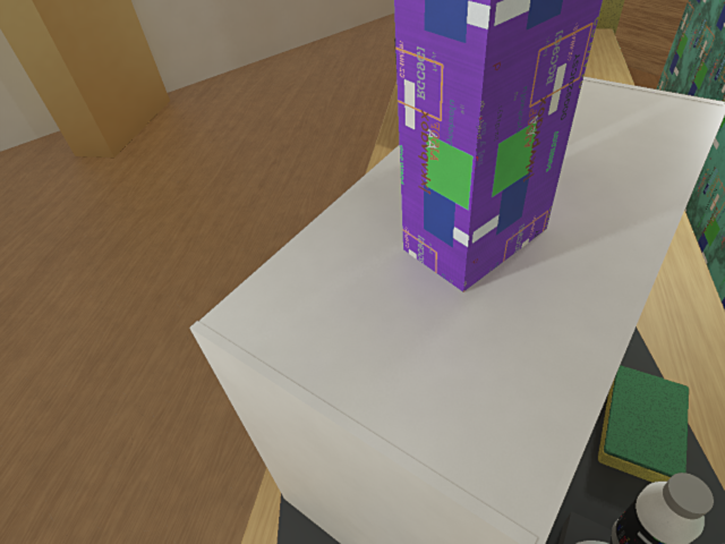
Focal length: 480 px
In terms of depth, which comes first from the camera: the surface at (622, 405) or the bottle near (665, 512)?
bottle near (665, 512)
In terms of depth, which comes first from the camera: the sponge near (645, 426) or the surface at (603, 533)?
surface at (603, 533)
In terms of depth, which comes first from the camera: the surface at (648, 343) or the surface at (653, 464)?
surface at (653, 464)
